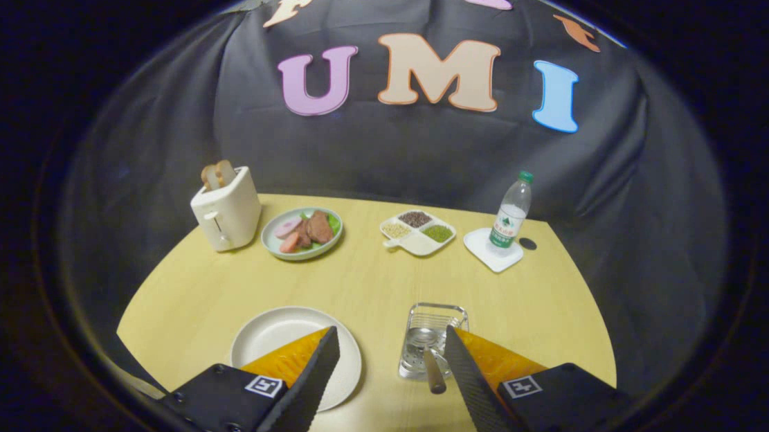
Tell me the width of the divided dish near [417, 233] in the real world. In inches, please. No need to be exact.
It's about 7 in across.

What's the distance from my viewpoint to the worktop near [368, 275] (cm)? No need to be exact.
It's about 45 cm away.

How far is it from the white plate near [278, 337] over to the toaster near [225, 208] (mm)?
Approximately 348 mm.

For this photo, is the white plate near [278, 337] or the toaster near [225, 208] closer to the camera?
The white plate, I think.

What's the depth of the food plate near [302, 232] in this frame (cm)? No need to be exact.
Approximately 51 cm.

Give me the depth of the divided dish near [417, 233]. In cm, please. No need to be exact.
It's roughly 55 cm from the lens.

